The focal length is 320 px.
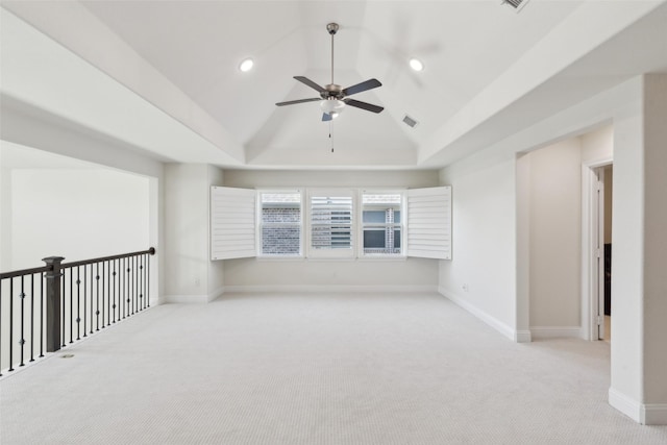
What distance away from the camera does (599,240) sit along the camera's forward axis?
3875 mm

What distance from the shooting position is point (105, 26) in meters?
2.14

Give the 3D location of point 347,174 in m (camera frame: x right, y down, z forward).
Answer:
(0.28, -0.96, 6.37)

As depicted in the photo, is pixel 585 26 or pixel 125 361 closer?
pixel 585 26

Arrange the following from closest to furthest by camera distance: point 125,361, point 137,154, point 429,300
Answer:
1. point 125,361
2. point 137,154
3. point 429,300

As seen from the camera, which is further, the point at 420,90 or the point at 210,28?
the point at 420,90

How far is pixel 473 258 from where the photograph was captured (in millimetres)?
4887

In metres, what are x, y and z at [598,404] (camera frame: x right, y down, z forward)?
(2.05, 1.41, 2.46)

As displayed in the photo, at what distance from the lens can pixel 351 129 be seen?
5309mm

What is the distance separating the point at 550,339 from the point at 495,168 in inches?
87.6

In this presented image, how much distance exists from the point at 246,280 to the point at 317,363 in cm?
354

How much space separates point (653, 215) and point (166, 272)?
6.20m

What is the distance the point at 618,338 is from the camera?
241cm

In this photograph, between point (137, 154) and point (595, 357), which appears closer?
point (595, 357)

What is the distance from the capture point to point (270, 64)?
3.69 meters

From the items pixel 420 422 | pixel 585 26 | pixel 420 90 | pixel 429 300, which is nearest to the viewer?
pixel 585 26

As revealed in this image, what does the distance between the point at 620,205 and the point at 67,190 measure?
7711 mm

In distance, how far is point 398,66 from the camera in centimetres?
366

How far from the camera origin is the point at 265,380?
9.27 feet

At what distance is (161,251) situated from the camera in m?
5.43

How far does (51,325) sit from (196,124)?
2705 mm

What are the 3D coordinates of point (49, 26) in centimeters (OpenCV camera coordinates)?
(-154, -106, 173)

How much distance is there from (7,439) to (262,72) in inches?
149
